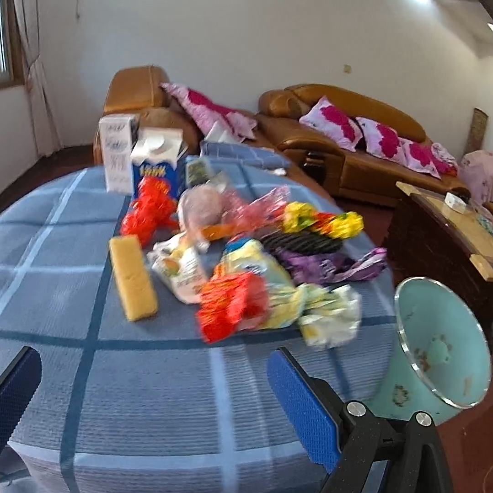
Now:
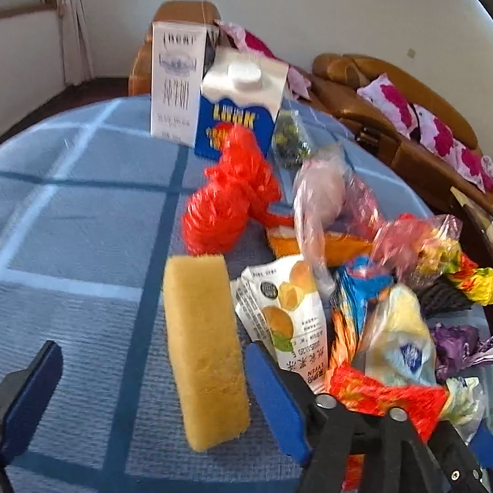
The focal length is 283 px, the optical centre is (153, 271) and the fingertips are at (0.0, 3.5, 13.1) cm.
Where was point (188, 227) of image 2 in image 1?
[122, 232]
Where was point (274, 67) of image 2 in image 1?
[175, 133]
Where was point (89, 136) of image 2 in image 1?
[69, 196]
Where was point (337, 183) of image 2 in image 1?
[214, 195]
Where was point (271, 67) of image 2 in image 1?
[172, 134]
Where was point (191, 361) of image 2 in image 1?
[122, 278]
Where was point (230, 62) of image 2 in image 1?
[146, 138]
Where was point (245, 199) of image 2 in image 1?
[152, 213]
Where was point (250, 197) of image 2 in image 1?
[154, 212]
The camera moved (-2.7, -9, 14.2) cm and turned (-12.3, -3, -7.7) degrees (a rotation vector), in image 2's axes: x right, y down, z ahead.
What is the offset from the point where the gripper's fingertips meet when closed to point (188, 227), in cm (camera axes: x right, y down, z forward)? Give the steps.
In image 1: (122, 232)
Lens distortion: small
Corrected for the turn = (122, 232) rotated by (12.3, 3, 7.7) degrees = (146, 165)
Parallax in y = 165 - 227 = -62 px
Pixels from centre = 165 - 271 = -106 px
Depth = (focal length * move down - pixels from centre * move ahead) / parallax = (283 * (-9) - (-106) * 14.2) / (-62) = (-2547 - (-1505.2)) / (-62) = -1041.8 / (-62) = 16.8 cm
Right of the camera = (x - centre x) * depth / focal length = (188 - 153) * 16.8 / 283 = 2.1 cm
Down from the camera = (y - centre y) * depth / focal length = (227 - 271) * 16.8 / 283 = -2.6 cm
From the fingertips = (right, down, depth) - fingertips = (2.1, -2.6, 16.8) - (0.0, 3.5, 13.1) = (2.1, -6.1, 3.7) cm
Would closing now pinch that exact spot? no
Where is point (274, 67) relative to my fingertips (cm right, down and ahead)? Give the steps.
In image 1: (175, 133)
Lens distortion: too large to triangulate
Estimated depth ~ 18.5 cm
Right of the camera ~ 10.7 cm
Down from the camera ~ -18.1 cm
From the fingertips = (right, down, depth) - fingertips = (10.7, -18.1, 18.5) - (0.0, 3.5, 13.1) = (10.7, -21.6, 5.4) cm
Would closing now pinch that exact spot? no
